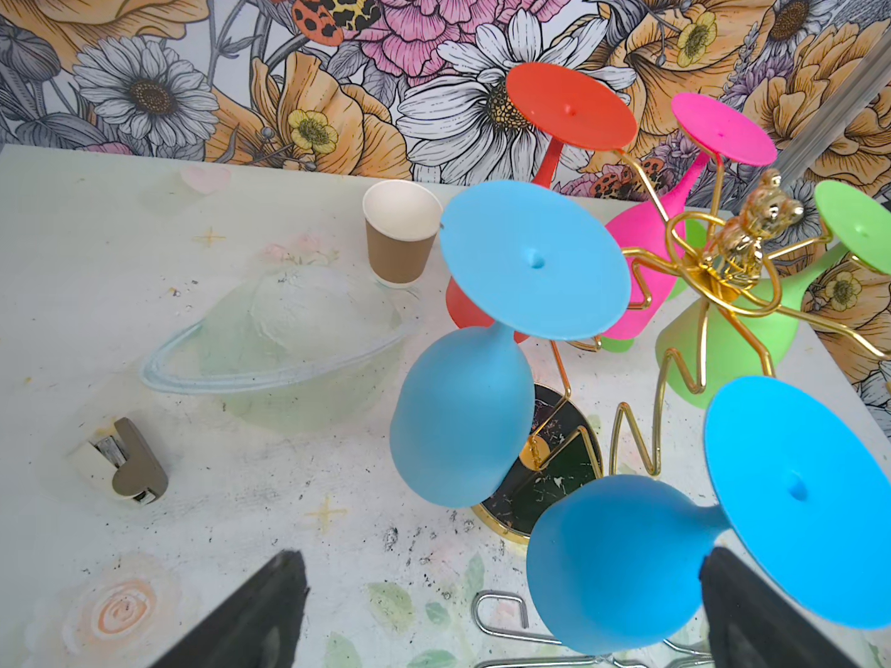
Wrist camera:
Operator: In the picture, is the small beige clip located at (120, 461) further left or further right than the paper cup located at (400, 233)?
Robot: left
Operator: Tell me if the small beige clip located at (120, 461) is up or down from the paper cup located at (400, 233) in this photo.
Robot: down
